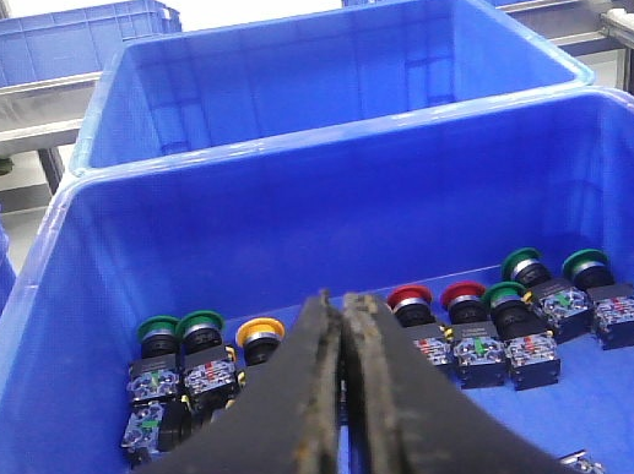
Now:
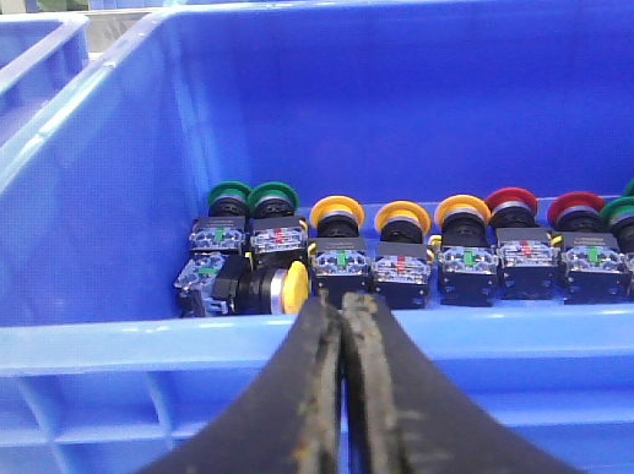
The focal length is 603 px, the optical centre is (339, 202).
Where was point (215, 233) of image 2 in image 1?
[150, 378]
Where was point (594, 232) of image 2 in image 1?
[477, 321]
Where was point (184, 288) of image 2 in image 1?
[131, 446]
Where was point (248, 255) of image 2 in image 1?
[184, 399]
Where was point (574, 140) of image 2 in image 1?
[454, 230]
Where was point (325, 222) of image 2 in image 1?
[250, 347]
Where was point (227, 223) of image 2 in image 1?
[160, 365]
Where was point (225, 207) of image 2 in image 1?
[155, 345]
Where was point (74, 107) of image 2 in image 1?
[10, 356]
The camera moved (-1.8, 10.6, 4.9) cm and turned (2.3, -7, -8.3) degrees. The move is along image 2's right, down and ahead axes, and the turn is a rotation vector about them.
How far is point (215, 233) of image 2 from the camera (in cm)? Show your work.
In image 1: (150, 378)
Lens distortion: small
With the camera's turn undone = (150, 378) rotated by (-2.3, 7, 8.3) degrees = (202, 375)
Parallax in y = 375 - 233 = 142 px
Pixels from centre = 375 - 202 = 173 px
Depth = (focal length * move down - pixels from centre * move ahead) / parallax = (603 * 10.6 - 173 * 4.9) / 142 = (6391.8 - 847.7) / 142 = 5544.1 / 142 = 39.0 cm
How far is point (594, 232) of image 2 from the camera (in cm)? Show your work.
In image 1: (477, 321)
Lens distortion: small
With the camera's turn undone = (477, 321) rotated by (-2.3, 7, 8.3) degrees = (537, 376)
Parallax in y = 376 - 232 = 144 px
Pixels from centre = 376 - 202 = 174 px
Depth = (focal length * move down - pixels from centre * move ahead) / parallax = (603 * 10.6 - 174 * 4.9) / 144 = (6391.8 - 852.6) / 144 = 5539.2 / 144 = 38.5 cm
